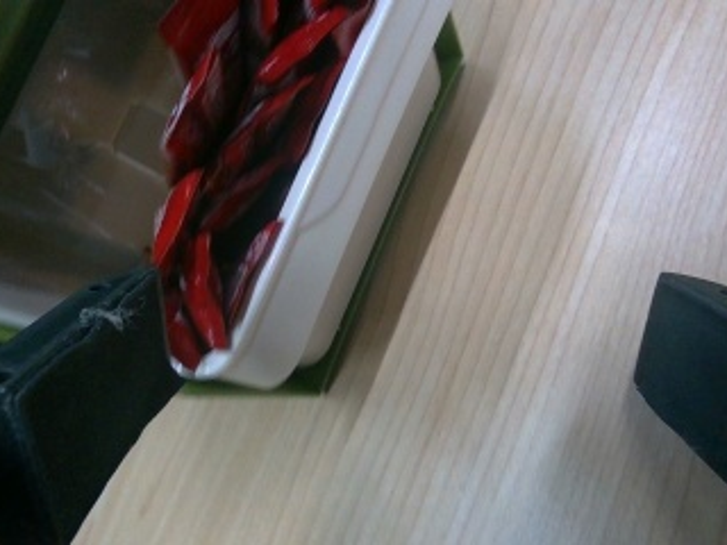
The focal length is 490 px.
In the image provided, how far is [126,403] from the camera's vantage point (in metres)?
0.07

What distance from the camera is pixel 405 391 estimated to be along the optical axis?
15.6 centimetres

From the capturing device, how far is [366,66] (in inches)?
4.77

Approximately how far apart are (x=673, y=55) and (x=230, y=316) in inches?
5.27

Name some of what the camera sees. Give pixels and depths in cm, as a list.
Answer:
- tray [330,228]: 12.6 cm
- red packets [228,171]: 12.2 cm

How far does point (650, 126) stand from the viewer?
0.422 feet

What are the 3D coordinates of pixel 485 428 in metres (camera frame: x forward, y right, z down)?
(0.132, 0.033, 0.042)

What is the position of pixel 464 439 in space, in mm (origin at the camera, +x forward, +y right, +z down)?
(135, 28, 46)

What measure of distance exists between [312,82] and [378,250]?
0.242ft

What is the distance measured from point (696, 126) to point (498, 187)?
2.13 inches

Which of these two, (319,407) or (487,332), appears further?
(319,407)

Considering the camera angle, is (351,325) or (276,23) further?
(351,325)

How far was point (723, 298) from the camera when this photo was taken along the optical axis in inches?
2.97

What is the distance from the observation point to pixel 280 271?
11.8 centimetres

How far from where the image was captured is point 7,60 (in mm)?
113

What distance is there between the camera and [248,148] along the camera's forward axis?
12.2 centimetres

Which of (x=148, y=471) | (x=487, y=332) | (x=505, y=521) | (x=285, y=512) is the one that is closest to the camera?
(x=505, y=521)

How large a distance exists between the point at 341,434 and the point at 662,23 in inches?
6.19
